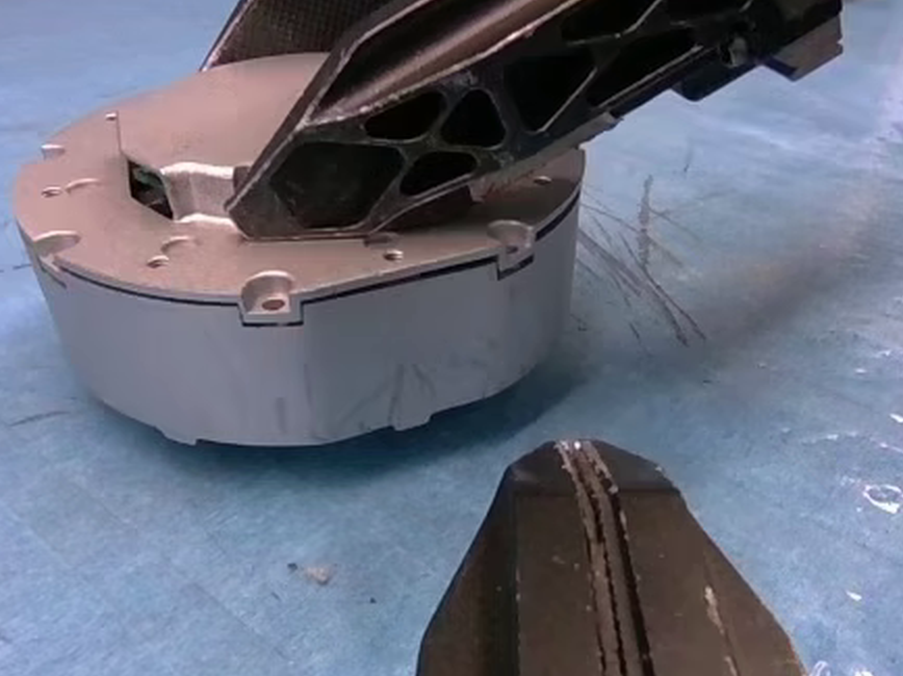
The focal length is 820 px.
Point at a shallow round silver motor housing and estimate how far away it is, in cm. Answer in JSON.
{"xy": [209, 333], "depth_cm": 10.9}
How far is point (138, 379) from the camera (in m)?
0.118
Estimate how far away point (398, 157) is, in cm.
10.9
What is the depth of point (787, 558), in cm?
12.2
